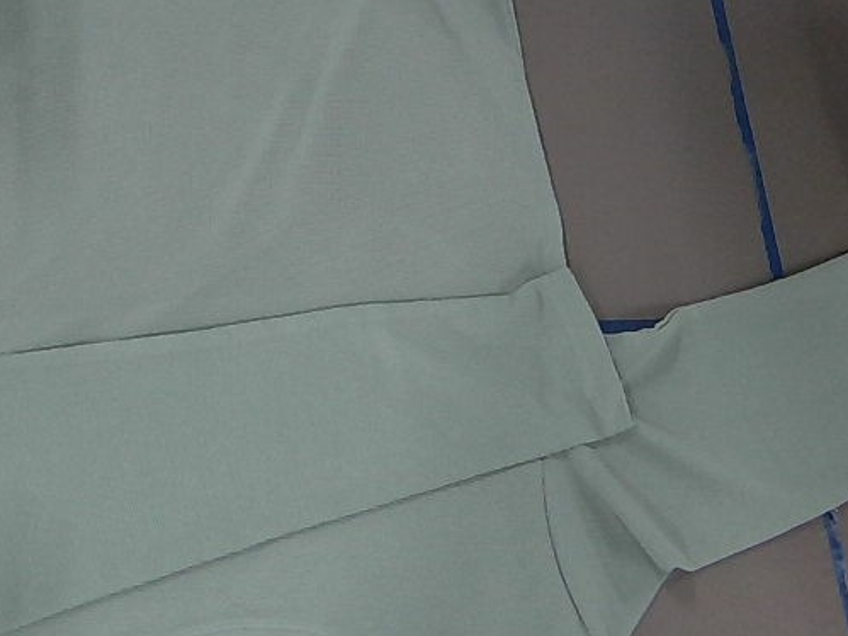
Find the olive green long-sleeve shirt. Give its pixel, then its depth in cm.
(201, 289), 84.2 cm
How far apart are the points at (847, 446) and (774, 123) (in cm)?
25.6
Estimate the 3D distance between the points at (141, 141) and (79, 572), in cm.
31.4
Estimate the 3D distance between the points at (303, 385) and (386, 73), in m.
0.260
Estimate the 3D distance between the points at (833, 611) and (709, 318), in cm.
20.7
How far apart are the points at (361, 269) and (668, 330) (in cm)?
22.3
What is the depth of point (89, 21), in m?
0.934
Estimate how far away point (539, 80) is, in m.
0.930
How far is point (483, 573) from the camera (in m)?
0.775
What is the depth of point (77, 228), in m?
0.857
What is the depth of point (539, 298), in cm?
83.9
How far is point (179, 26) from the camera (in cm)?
93.2
